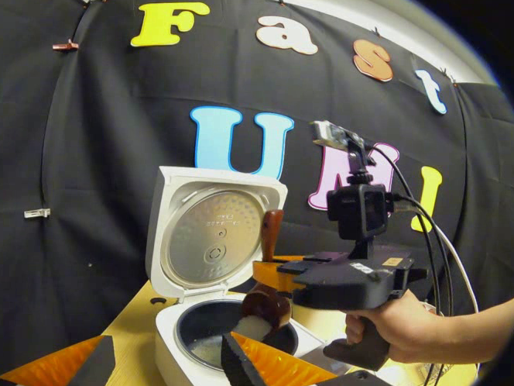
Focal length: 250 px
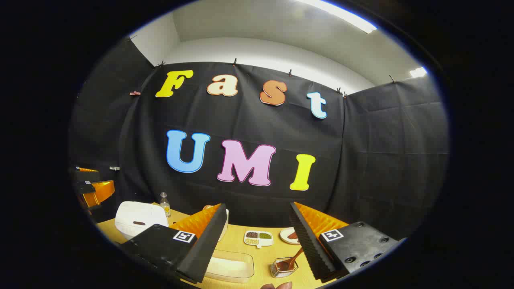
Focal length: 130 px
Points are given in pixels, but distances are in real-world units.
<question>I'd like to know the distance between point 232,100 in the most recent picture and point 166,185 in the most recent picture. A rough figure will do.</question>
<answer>Around 877mm.</answer>
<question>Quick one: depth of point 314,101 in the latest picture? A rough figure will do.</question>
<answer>That's 965mm.</answer>
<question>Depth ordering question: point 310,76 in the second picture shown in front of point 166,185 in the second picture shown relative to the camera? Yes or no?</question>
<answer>no</answer>
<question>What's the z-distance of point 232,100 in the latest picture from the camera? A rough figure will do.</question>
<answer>Looks like 887mm.</answer>
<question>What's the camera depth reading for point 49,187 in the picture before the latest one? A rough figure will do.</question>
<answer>Roughly 602mm from the viewpoint.</answer>
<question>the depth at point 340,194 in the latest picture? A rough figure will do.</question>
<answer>About 850mm.</answer>
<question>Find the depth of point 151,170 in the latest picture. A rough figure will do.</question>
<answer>Maybe 686mm.</answer>
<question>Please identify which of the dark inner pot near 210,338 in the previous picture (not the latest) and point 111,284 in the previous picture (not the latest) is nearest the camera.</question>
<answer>That's the dark inner pot near 210,338 in the previous picture (not the latest).</answer>
